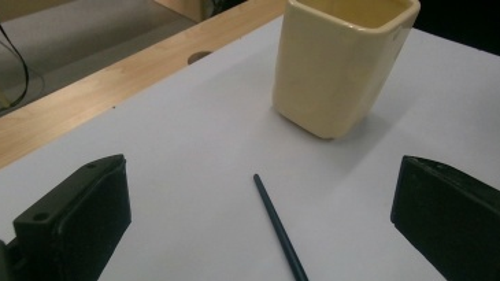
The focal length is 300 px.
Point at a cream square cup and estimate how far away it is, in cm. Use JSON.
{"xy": [344, 36], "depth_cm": 20.1}
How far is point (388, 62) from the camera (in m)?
0.231
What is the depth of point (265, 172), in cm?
25.8
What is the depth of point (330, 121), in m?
0.257
